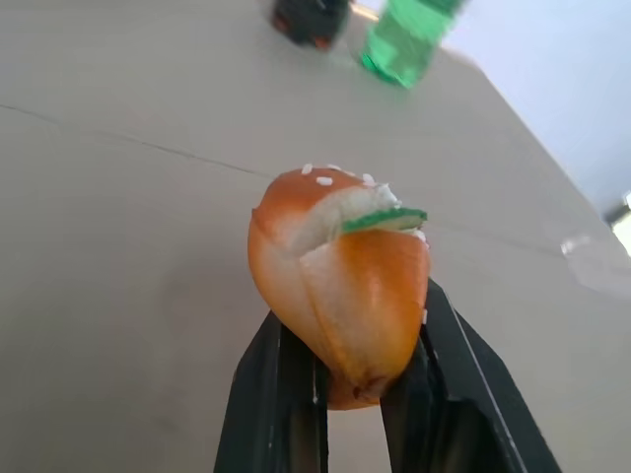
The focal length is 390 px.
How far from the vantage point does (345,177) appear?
0.233 ft

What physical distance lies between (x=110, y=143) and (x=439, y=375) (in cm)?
19.7

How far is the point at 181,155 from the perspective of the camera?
0.212m

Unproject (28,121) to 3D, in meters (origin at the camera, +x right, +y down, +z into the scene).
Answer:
(-0.136, -0.055, 0.185)

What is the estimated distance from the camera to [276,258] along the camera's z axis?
6.3cm

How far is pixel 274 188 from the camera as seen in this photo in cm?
7.2

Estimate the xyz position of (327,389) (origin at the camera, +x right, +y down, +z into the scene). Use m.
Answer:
(0.003, 0.025, 0.064)

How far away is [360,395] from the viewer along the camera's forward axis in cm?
6.2

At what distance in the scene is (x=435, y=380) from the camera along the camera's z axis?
5.8 centimetres

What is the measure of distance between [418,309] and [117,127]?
0.202 m

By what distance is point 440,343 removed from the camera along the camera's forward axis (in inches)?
2.43

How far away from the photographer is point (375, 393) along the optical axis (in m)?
0.061

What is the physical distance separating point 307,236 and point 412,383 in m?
0.027

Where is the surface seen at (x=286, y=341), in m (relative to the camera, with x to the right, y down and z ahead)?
(-0.004, 0.017, 0.064)

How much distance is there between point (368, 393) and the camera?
0.200 ft

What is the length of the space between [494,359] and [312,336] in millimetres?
29
